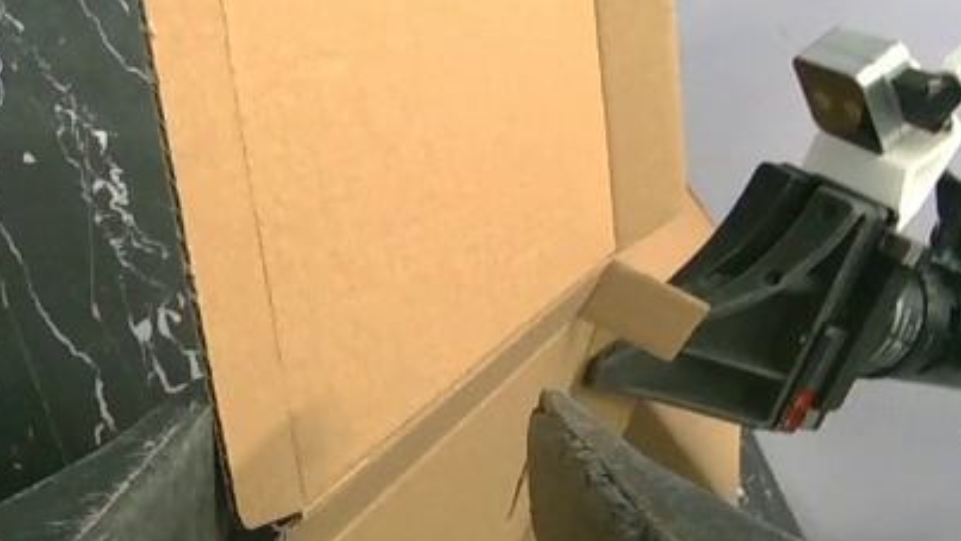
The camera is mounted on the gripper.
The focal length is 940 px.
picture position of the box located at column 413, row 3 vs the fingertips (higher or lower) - higher
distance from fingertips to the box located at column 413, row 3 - 9 cm
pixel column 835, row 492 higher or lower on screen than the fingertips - lower
